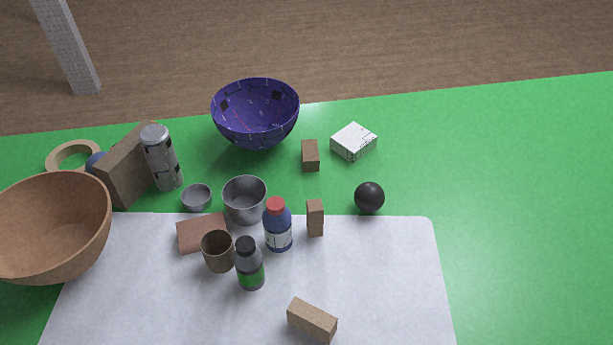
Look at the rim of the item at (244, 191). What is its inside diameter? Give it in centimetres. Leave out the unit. 7.7
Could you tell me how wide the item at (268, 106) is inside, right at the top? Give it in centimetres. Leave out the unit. 17.7
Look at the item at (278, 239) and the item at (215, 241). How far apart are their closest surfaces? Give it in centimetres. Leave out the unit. 5.4
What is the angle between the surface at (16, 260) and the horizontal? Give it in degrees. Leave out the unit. 58
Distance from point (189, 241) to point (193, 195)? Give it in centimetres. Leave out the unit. 12.1
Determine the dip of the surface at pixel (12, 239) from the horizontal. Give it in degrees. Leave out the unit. 61
